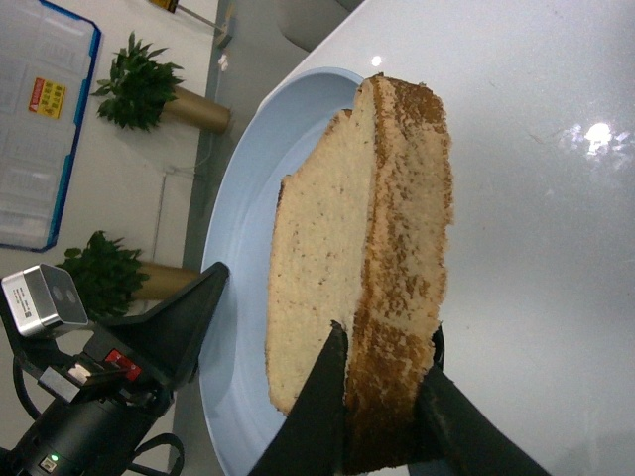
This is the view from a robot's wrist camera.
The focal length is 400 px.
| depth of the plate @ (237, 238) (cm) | 26.9 |
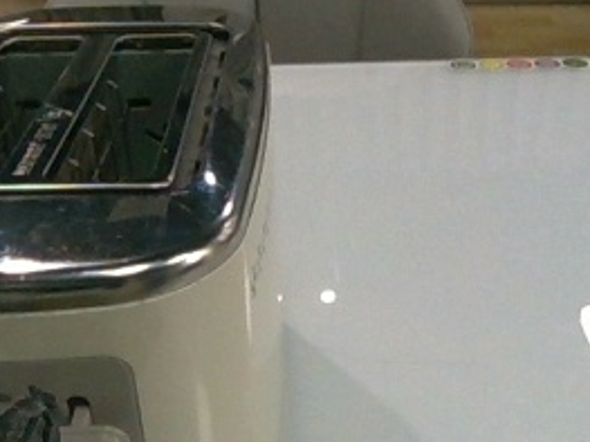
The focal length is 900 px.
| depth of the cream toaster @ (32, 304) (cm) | 25.3 |
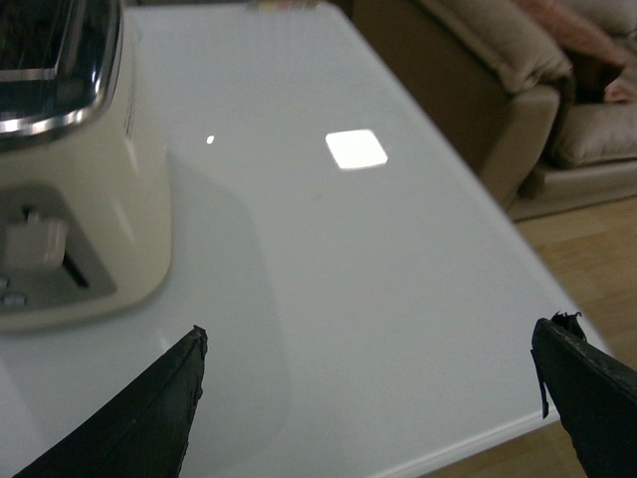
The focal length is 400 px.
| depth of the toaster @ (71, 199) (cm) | 21.2 |
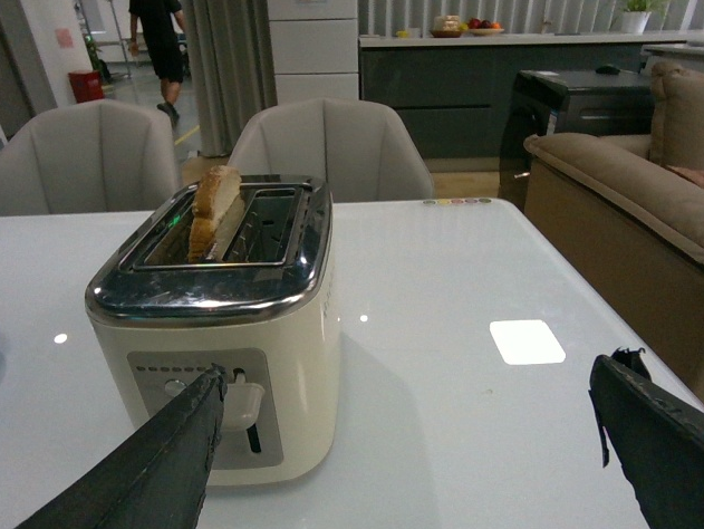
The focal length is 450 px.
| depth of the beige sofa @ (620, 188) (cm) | 122.2 |
